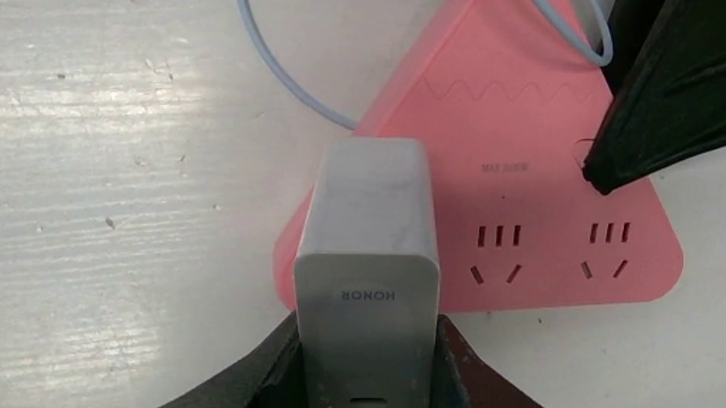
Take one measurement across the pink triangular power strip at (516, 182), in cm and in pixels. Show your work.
Physical size ≈ 11.1 cm
Edges: (436, 16), (576, 304)
Apparent size = √((576 − 436)² + (304 − 16)²) = 320 px
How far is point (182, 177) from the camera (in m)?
0.198
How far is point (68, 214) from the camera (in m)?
0.191
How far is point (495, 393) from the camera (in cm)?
9.2
